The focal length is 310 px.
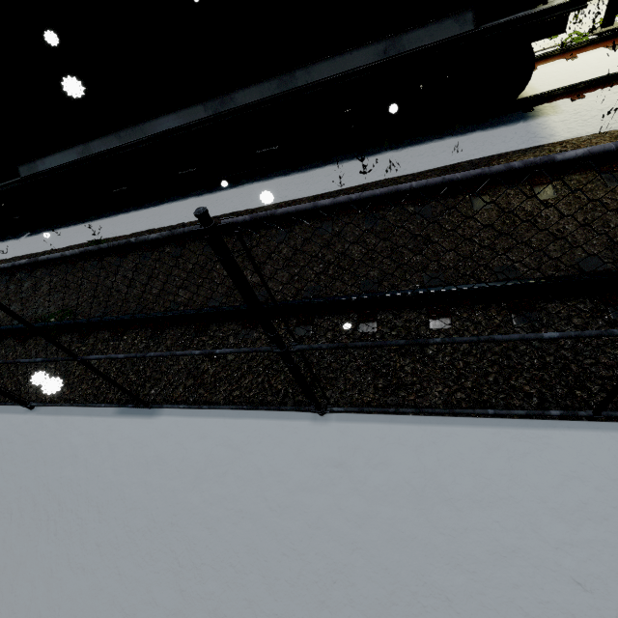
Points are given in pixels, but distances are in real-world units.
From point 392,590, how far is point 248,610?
1.06 metres

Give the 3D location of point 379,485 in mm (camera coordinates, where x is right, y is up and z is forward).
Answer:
(546, -1375, 2410)

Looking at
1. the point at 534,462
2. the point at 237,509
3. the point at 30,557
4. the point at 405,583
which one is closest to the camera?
the point at 405,583

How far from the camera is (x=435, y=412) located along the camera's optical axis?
2578 mm

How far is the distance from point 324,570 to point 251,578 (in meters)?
0.57

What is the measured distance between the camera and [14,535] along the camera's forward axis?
3.43 m

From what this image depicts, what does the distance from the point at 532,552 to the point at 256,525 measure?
6.26 ft

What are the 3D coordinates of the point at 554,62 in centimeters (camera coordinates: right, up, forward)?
(509, 511, 640)

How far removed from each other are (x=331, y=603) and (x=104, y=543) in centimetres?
213

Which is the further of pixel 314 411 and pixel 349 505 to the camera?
pixel 314 411

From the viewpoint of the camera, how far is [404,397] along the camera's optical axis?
2791 mm

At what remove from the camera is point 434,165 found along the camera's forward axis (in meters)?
5.28

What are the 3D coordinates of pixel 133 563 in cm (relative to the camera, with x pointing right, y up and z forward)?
(-149, -217, 263)

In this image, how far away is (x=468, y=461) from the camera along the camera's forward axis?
2340mm

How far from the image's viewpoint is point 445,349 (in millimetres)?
2908

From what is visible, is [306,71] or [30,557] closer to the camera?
[30,557]

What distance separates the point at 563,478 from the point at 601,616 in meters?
0.69

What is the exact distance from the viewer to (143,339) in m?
4.28

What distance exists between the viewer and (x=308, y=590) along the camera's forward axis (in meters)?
2.17

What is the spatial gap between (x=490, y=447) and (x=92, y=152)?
8.90m

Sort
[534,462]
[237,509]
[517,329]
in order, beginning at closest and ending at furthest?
[534,462] → [237,509] → [517,329]

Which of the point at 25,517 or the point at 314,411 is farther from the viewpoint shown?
the point at 25,517

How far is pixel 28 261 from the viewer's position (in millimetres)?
1865
